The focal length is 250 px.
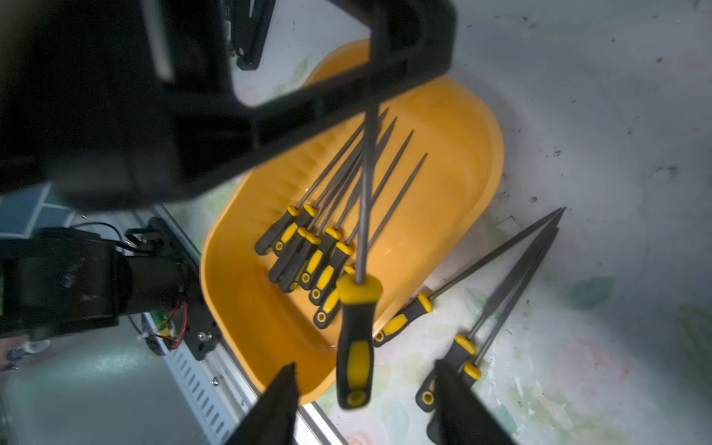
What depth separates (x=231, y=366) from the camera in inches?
11.15

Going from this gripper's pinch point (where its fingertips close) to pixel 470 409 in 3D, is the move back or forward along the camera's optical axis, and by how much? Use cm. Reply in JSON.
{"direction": "back", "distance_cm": 2.7}

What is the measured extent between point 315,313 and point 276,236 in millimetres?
82

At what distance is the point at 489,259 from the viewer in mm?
197

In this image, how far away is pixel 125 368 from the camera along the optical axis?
35.4 centimetres

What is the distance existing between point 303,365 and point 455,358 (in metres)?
0.127

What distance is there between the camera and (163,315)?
316 mm

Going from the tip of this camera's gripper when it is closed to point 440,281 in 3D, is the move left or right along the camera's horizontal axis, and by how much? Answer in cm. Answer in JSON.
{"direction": "right", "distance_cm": 7.0}

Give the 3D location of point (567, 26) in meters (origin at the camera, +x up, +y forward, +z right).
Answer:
(0.146, 0.194, 0.164)

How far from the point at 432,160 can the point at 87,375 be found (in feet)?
1.900

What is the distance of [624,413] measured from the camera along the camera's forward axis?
0.162 m

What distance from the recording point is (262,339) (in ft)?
0.734

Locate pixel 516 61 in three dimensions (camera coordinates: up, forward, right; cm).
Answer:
(12.8, 20.5, 13.1)

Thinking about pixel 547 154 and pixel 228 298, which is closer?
pixel 547 154

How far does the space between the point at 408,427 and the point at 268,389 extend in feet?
0.604

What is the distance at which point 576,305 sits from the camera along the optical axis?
6.92 inches

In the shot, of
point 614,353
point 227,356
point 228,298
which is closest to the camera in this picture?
point 614,353

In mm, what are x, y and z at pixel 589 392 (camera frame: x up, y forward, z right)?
(-104, 169, 158)

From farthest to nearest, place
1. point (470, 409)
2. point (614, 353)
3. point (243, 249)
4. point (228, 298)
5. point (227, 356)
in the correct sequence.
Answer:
1. point (227, 356)
2. point (243, 249)
3. point (228, 298)
4. point (614, 353)
5. point (470, 409)

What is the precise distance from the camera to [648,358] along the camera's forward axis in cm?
16.0

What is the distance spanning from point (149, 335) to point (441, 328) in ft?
1.251

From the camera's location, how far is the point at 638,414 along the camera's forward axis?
0.522 ft

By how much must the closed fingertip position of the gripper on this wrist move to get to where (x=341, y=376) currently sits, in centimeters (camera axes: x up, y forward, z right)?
(-0.4, 0.3, -0.7)

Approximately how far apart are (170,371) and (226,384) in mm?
96

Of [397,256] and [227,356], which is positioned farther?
[227,356]

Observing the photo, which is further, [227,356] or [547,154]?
[227,356]

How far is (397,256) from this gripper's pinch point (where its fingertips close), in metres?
0.137
